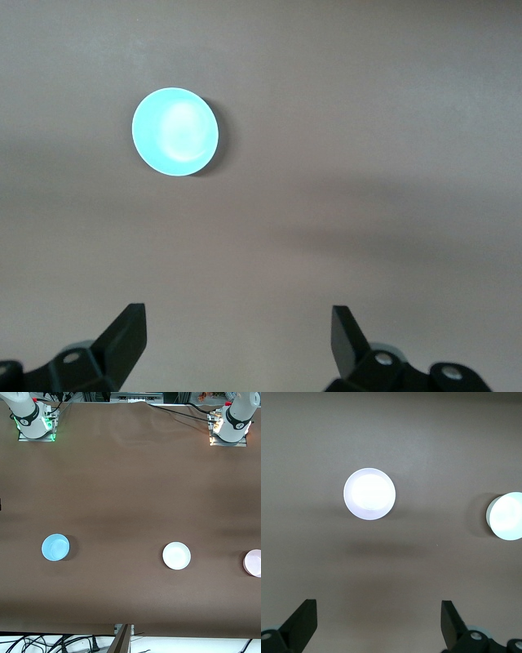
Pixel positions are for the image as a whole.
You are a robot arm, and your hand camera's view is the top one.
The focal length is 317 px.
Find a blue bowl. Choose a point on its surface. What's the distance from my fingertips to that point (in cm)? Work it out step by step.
Where the fingertips would meet: pixel (242, 312), depth ~ 16.4 cm
Blue bowl: pixel (175, 131), depth ~ 46.9 cm
Ahead = object depth - fingertip depth = 46.9 - 16.4 = 30.5 cm
Right of the fingertips ~ -11.9 cm
Down from the fingertips ~ -15.8 cm
Distance = sqrt(ahead**2 + right**2 + down**2) = sqrt(30.5**2 + (-11.9)**2 + (-15.8)**2) = 36.4 cm
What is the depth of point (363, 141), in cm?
47.0
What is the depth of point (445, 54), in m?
0.436
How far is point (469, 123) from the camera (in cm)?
45.9
